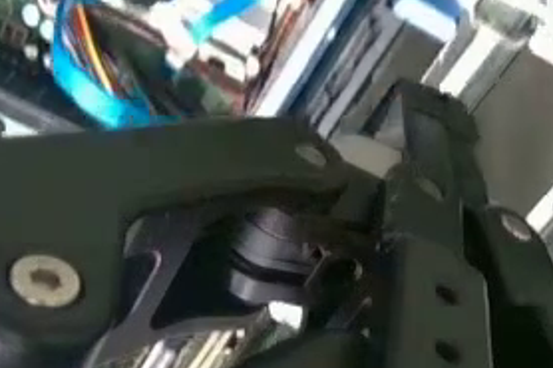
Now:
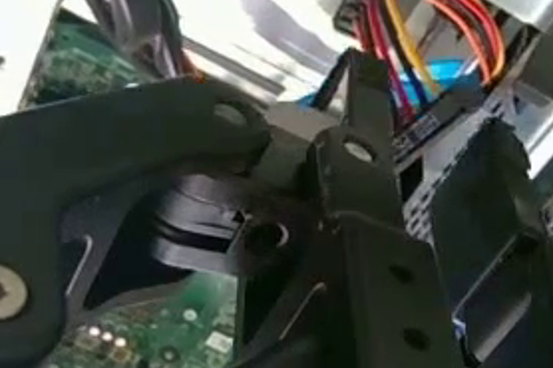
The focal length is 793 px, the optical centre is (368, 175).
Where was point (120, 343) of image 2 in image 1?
hidden
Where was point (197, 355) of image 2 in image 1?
hidden
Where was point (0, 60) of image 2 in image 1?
out of view
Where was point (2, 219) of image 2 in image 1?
on the gripper
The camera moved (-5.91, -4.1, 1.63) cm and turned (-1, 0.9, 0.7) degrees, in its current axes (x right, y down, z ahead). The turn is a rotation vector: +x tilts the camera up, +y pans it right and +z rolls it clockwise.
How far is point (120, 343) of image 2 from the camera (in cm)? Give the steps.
In image 1: hidden, so can't triangulate
Depth ≈ 41.6 cm
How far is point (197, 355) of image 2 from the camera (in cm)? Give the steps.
In image 1: hidden, so can't triangulate
Depth ≈ 42.6 cm
